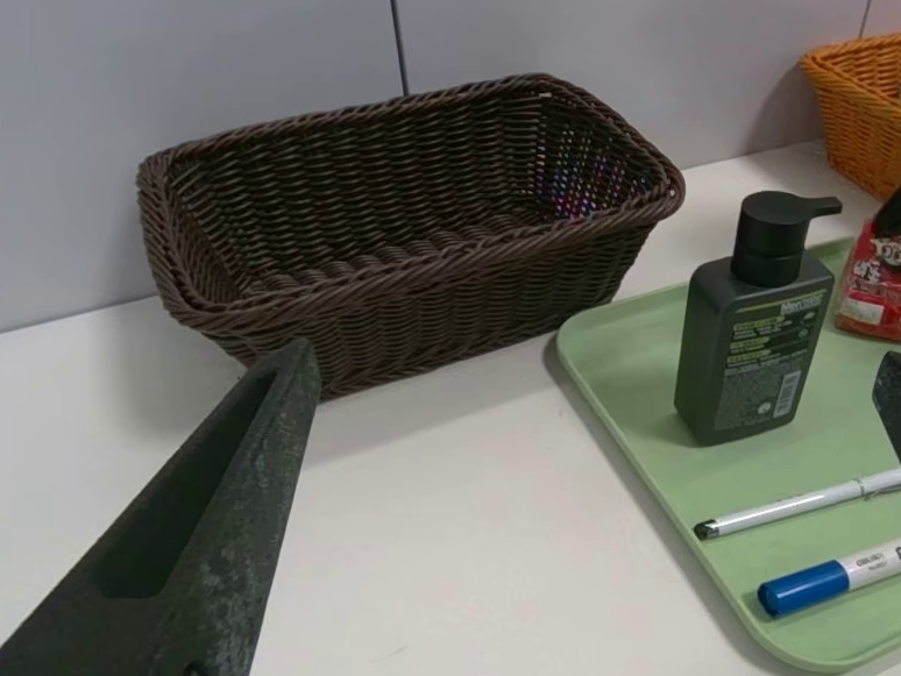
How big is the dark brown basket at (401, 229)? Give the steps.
True span ≈ 28.9 cm
Opposite edges: (157, 288), (682, 183)
Apparent span = sqrt((682 - 157)^2 + (288 - 183)^2) = 535 px
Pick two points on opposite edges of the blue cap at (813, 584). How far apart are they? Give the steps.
True span ≈ 4.1 cm
Opposite edges: (760, 603), (846, 574)
Apparent span = sqrt((846 - 760)^2 + (603 - 574)^2) = 91 px
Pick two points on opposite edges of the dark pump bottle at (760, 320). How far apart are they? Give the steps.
True span ≈ 6.8 cm
Opposite edges: (686, 311), (820, 328)
Apparent span = sqrt((820 - 686)^2 + (328 - 311)^2) = 135 px
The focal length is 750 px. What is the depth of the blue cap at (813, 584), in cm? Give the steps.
Distance = focal length * true span / apparent span = 750 * 4.1 / 91 = 33.8 cm
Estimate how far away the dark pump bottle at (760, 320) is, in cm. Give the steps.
Distance = focal length * true span / apparent span = 750 * 6.8 / 135 = 37.8 cm
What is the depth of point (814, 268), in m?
0.359
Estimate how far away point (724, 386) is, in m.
0.382
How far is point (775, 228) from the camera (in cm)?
33.0
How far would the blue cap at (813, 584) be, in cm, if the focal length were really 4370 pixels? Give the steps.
Distance = focal length * true span / apparent span = 4370 * 4.1 / 91 = 196.9 cm
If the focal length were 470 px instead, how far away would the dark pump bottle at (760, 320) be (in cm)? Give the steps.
Distance = focal length * true span / apparent span = 470 * 6.8 / 135 = 23.7 cm
